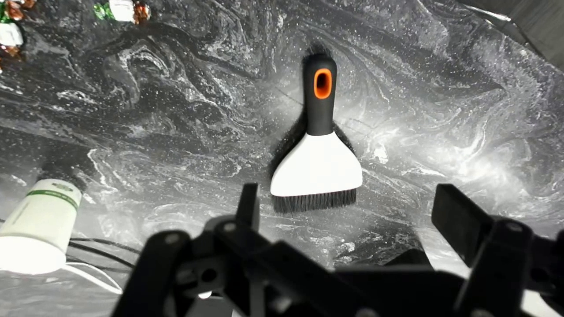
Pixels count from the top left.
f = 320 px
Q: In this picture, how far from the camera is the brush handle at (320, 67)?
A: About 373 millimetres.
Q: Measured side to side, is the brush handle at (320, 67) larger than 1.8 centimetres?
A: Yes.
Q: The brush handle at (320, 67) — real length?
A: About 105 millimetres.
